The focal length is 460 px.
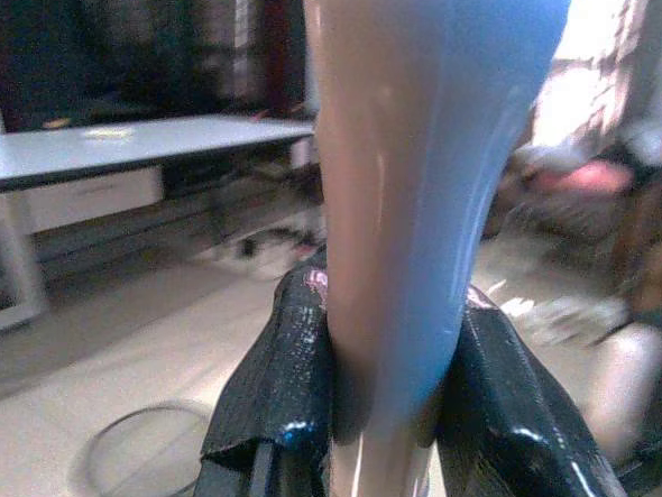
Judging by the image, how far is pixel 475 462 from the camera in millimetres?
61

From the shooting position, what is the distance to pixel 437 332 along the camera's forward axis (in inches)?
2.43

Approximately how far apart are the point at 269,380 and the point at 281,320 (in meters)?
0.012

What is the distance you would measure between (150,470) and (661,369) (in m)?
0.997

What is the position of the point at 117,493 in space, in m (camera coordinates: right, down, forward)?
(-0.375, 0.430, 0.805)

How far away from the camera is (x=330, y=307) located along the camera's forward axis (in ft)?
0.219

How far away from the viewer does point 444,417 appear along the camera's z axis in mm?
75

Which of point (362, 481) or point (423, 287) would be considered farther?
point (362, 481)

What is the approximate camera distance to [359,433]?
0.243 feet

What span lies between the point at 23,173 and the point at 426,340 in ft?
3.220

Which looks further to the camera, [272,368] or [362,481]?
[362,481]

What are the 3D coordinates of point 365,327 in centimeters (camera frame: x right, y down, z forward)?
(0.5, 1.1, 6.2)

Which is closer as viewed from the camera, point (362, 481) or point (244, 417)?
point (244, 417)

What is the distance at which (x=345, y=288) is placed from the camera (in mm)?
61

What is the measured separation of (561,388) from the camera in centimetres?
6.3

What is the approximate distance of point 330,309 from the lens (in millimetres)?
67

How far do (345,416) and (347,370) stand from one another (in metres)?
0.011

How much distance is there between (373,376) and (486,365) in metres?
0.016

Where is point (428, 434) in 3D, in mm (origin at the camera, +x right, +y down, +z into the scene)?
(16, 31, 76)

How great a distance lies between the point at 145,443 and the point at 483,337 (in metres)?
0.910

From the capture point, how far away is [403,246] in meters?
0.055
